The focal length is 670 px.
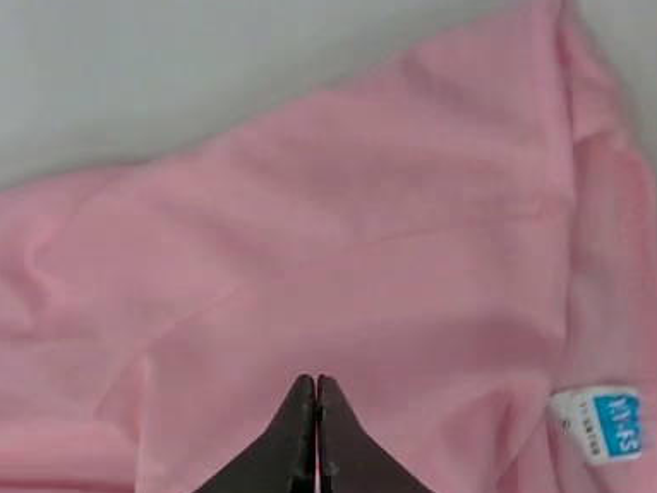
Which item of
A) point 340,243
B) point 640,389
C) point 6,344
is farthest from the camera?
point 6,344

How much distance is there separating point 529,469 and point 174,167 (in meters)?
0.165

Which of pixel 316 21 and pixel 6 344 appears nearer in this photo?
pixel 316 21

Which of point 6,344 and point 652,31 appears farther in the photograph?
point 6,344

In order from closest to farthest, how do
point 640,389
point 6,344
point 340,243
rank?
1. point 640,389
2. point 340,243
3. point 6,344

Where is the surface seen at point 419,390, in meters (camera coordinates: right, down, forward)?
(0.031, 0.049, 0.222)

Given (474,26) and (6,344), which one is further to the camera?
(6,344)

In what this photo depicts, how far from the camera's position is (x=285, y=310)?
23.6cm

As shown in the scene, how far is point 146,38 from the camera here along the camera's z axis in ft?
0.816

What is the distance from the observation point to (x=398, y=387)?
0.732 ft

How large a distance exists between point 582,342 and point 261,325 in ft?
0.358

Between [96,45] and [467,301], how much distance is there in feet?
0.548

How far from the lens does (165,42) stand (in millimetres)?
247

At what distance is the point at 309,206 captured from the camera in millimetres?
236

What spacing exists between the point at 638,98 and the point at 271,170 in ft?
0.403

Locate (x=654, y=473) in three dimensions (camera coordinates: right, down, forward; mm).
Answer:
(104, 72, 204)

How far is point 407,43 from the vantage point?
0.226 m

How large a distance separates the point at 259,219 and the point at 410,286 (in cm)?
6.0

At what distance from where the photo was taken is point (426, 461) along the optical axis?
21.9cm

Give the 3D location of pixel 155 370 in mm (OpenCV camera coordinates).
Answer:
(-65, 46, 244)

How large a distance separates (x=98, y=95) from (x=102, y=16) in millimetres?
29

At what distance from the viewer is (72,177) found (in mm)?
259

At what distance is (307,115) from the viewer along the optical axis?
0.770 ft
